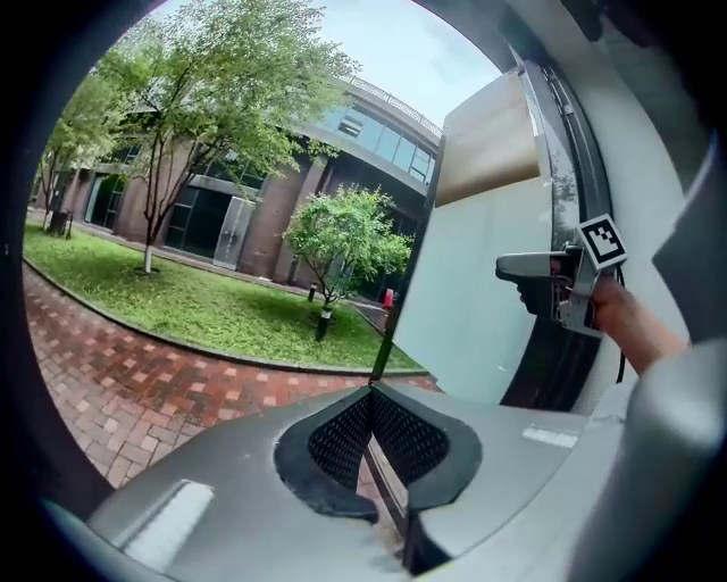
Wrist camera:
**I want to know how far the door near (476, 294) is from the camera. (Unit: meters) Number only.**
0.53

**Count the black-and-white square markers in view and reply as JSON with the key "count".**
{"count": 1}

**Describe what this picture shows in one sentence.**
A fisheye view past a gripper's jaws shows a hand holding a device with a black-and-white square marker by a glass panel, with a brick path, grass, trees and a building outside.

**Measure how far the door near (476, 294) and point (219, 347) are from each other. (Unit: meters) Number only.**
2.11

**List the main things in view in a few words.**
Trees, grass, brick path, building, glass panel, hand, gripper, square marker

